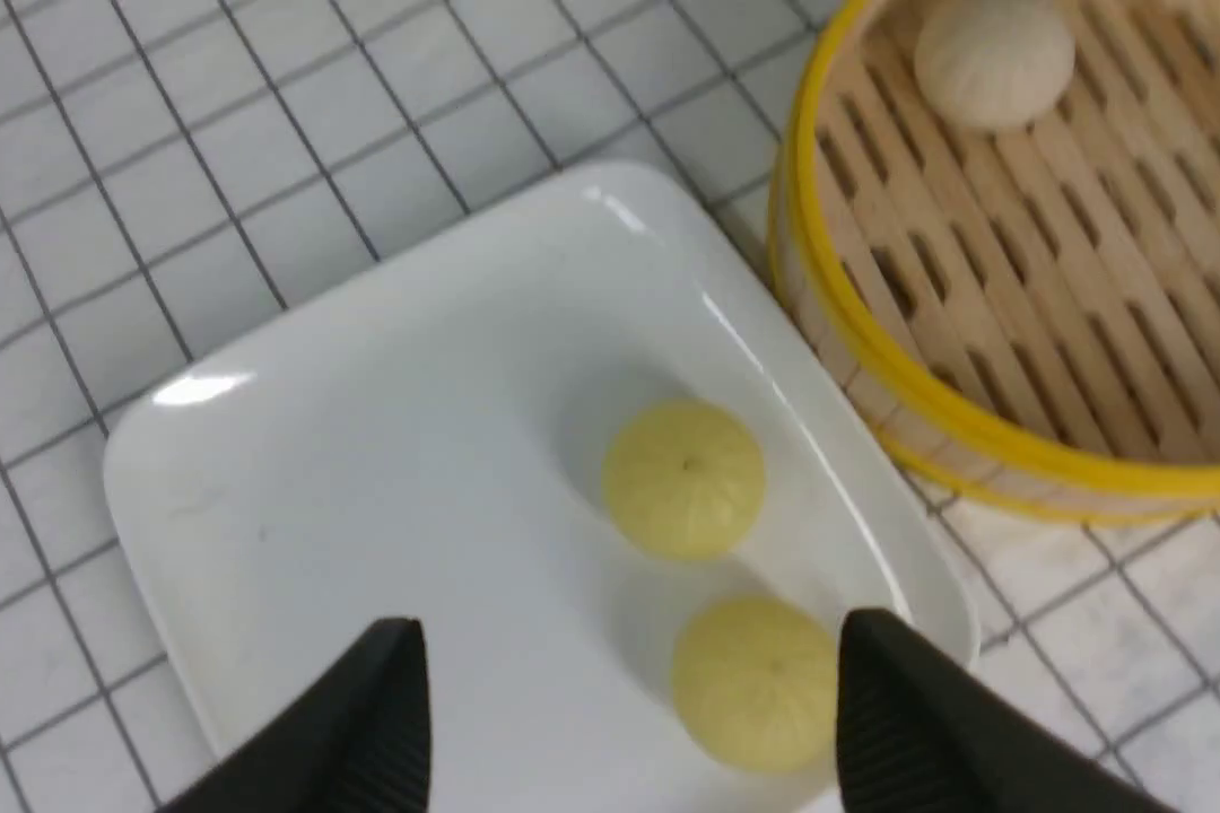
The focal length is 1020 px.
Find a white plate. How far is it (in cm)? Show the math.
Position in the image: (351, 475)
Edges: (207, 734), (848, 404)
Apparent size = √((848 − 207)² + (734 − 404)²) = 721 px
Actual size ≈ 24.5 cm
Distance from the camera = focal length × actual size ÷ apparent size = 1020 × 24.5 ÷ 721 = 34.7 cm
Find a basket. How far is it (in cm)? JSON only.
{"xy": [1029, 274], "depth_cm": 35.4}
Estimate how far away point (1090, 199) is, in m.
0.357
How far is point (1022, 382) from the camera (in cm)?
34.4
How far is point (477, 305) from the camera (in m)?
0.395
